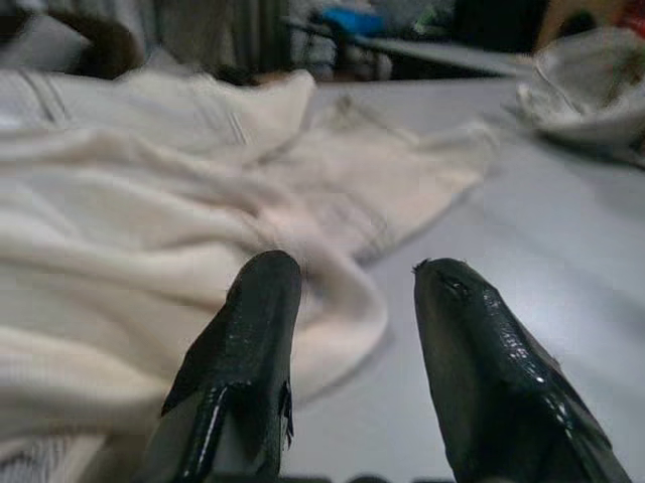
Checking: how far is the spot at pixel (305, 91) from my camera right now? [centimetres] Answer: Roughly 51.7cm.
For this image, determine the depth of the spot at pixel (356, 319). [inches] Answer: Roughly 8.3in.
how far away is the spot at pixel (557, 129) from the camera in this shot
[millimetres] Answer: Roughly 491mm.
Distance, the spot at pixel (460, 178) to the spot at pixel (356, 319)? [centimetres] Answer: Roughly 23.5cm.
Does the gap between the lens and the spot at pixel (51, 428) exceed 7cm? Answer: Yes.
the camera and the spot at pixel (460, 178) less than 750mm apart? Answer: Yes.
